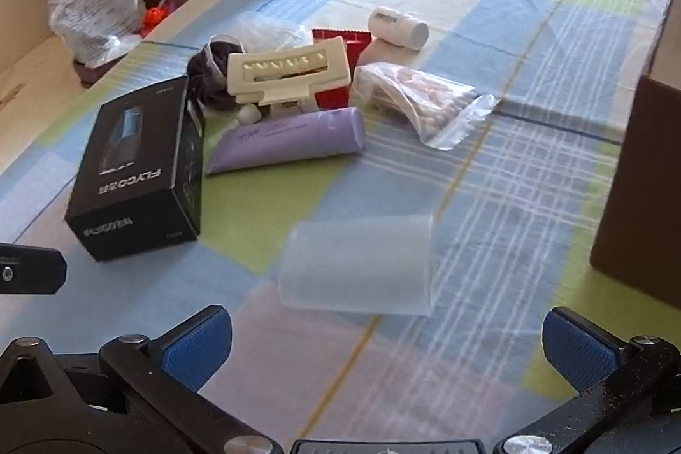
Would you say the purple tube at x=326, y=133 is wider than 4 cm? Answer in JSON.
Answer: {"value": false}
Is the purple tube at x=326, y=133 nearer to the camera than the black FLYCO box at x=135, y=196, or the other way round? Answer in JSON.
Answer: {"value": "black FLYCO box"}
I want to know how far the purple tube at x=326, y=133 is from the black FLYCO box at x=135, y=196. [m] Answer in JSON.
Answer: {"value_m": 0.120}
